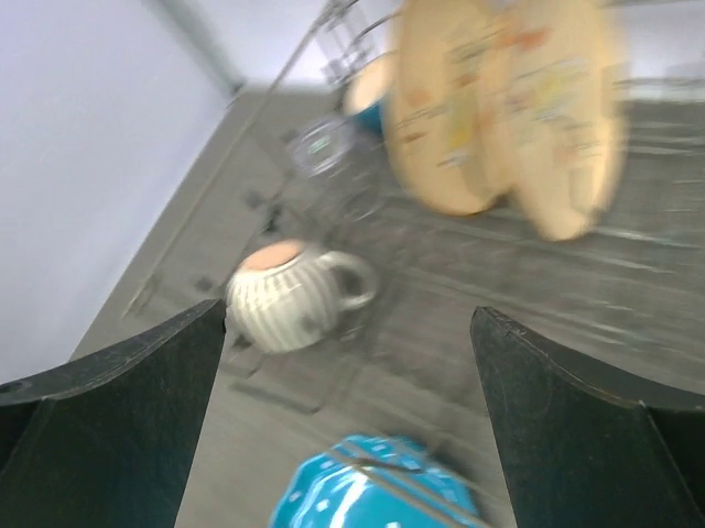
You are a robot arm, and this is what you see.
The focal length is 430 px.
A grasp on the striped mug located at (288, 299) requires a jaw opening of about 11cm.
